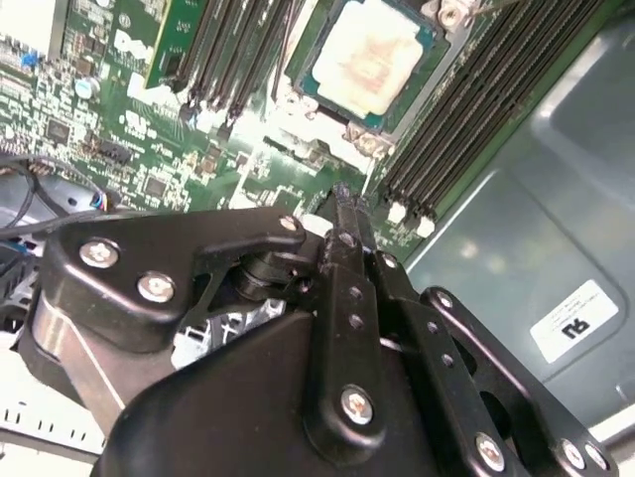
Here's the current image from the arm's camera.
camera distance: the chip at (x=368, y=54) less than the spot at pixel (x=517, y=344)?
Answer: No.
nearer the camera? the spot at pixel (x=552, y=296) or the spot at pixel (x=452, y=46)
Answer: spot at pixel (x=552, y=296)
Relative to the camera, is the spot at pixel (x=441, y=186) nearer than the spot at pixel (x=303, y=83)?
Answer: No.
